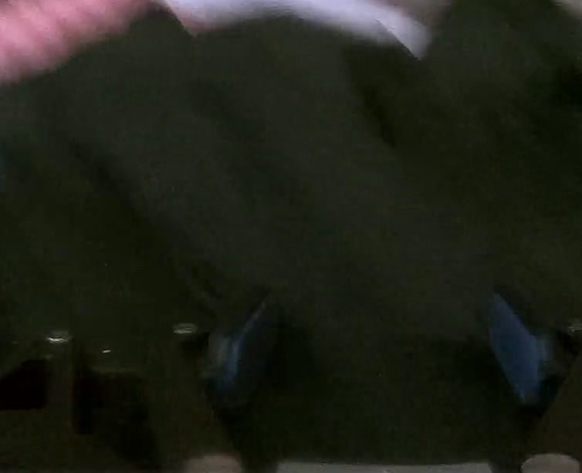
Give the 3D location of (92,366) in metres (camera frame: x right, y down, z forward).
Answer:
(-0.032, 0.021, 0.087)

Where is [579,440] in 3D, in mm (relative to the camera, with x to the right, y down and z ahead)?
(33, 25, 60)

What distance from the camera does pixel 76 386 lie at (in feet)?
0.259

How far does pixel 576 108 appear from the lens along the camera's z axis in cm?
24.9

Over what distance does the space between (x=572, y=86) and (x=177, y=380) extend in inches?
9.72

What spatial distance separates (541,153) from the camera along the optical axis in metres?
0.235

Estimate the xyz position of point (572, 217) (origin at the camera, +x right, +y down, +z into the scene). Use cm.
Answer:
(10.8, -0.6, 20.6)

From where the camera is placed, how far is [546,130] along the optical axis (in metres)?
0.245

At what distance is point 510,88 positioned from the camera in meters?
0.262

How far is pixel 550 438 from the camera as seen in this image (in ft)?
0.202

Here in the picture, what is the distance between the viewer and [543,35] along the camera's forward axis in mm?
269

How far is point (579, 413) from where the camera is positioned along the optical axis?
6.6 centimetres

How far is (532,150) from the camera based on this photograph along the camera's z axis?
23.6 centimetres
